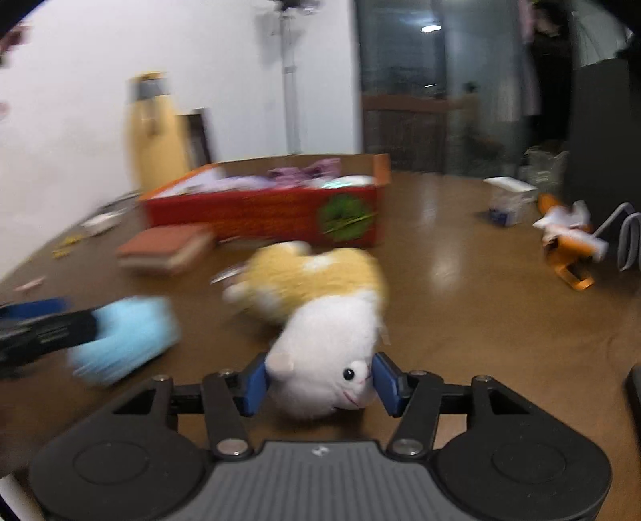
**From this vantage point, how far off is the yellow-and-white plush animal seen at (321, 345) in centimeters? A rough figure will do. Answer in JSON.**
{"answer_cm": 13}

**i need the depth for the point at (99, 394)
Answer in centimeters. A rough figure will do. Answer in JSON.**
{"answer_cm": 17}

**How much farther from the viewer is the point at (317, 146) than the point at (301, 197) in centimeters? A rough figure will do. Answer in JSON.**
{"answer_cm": 156}

